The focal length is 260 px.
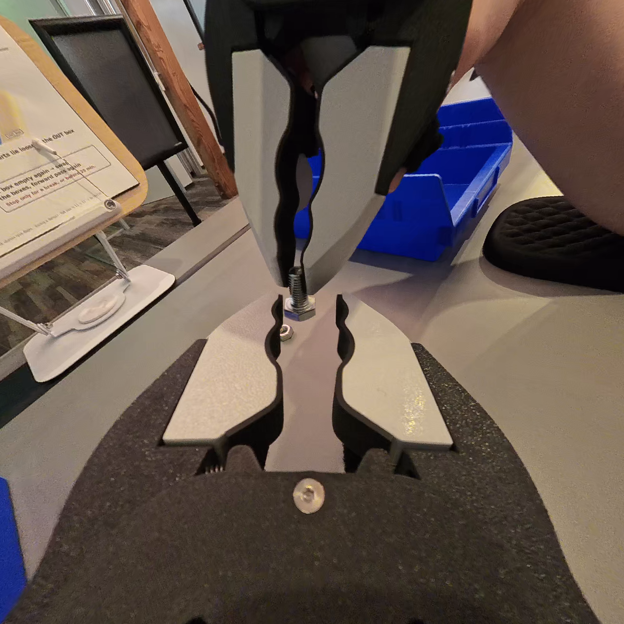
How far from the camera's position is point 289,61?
4.20 inches

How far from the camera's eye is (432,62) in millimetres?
77

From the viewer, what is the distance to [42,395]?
328 mm

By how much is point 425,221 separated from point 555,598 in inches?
10.64

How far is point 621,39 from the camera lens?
137 mm

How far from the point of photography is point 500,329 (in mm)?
221

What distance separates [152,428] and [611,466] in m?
0.23

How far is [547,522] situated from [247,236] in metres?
0.50

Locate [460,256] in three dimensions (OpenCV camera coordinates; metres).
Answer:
(0.166, -0.062, 0.294)

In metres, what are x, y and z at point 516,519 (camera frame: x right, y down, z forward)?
(0.039, 0.040, 0.050)

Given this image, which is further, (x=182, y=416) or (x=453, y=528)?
(x=182, y=416)

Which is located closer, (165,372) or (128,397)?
(165,372)

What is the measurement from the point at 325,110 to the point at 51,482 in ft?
1.19

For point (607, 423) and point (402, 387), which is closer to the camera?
point (402, 387)

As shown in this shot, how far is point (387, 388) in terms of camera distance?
77mm

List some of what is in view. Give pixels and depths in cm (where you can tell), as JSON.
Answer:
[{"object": "white stand", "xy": [101, 314], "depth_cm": 41.1}, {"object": "bolt", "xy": [299, 302], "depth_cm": 13.4}, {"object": "grey tabletop", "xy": [506, 388], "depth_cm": 18.8}, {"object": "blue bin", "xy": [439, 209], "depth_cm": 24.3}, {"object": "loose nut", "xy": [286, 332]}]

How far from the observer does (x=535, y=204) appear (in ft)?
0.95

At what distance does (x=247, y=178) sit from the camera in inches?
4.47
